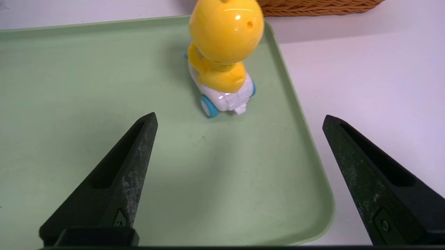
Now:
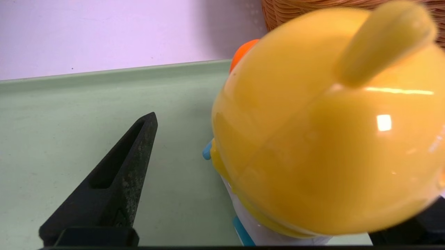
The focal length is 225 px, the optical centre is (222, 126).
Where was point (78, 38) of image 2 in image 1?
out of view
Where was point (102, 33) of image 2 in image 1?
out of view
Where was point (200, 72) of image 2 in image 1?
[175, 24]
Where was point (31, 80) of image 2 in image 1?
[59, 28]
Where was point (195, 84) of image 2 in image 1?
[172, 32]
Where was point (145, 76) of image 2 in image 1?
[139, 26]
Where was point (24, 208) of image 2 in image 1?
[74, 103]
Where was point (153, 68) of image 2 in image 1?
[144, 21]
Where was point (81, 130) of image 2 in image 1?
[100, 60]
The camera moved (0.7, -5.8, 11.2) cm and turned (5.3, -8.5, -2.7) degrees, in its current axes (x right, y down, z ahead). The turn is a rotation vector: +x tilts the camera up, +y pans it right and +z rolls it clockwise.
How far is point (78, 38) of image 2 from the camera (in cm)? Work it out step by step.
In image 1: out of view, so can't triangulate
Depth ≈ 20.4 cm
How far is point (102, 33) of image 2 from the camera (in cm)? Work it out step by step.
In image 1: out of view, so can't triangulate
Depth ≈ 20.6 cm
